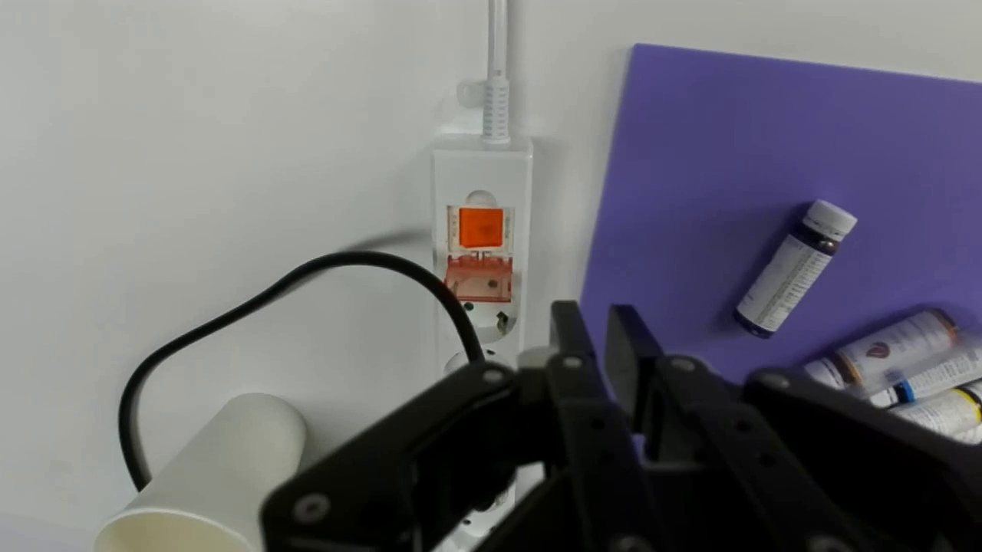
wondering how long the bottle at (809,246) is
a. 2.2 cm
b. 1.2 cm
c. 8.0 cm
d. 4.2 cm
c
Not the length, the width: how wide is the orange switch?
2.2 cm
What's the minimum gripper opening that fits around the bottle at (809,246)?
2.4 cm
The orange switch — depth?
a. 44.2 cm
b. 17.4 cm
c. 10.9 cm
d. 27.7 cm
d
